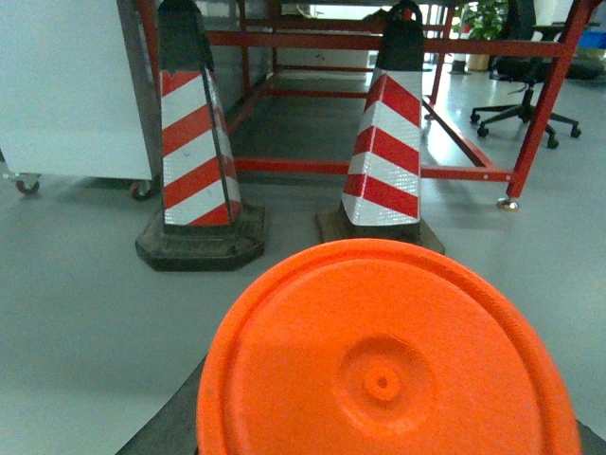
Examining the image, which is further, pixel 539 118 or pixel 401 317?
pixel 539 118

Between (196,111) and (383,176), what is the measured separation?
51.9cm

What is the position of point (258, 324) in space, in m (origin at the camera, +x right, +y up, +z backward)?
(-0.010, -0.017, -0.074)

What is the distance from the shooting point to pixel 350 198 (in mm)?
1149

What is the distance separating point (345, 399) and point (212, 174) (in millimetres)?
1003

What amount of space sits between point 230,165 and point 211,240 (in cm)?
22.2

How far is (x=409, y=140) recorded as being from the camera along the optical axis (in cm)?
102.6

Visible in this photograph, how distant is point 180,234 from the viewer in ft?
3.55

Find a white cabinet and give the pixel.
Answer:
(66,95)

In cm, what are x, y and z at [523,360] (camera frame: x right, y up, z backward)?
(3.8, -2.3, -6.9)

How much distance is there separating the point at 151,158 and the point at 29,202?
52.2cm

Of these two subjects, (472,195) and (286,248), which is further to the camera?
(472,195)

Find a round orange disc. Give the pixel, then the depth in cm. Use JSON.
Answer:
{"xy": [388, 359], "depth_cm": 7.7}

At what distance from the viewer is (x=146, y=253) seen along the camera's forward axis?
105.5 centimetres

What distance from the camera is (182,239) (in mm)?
1080

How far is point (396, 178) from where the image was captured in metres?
1.06

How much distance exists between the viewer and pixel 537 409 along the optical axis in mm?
66

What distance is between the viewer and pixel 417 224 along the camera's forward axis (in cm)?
112.9

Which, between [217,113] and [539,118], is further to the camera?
[539,118]
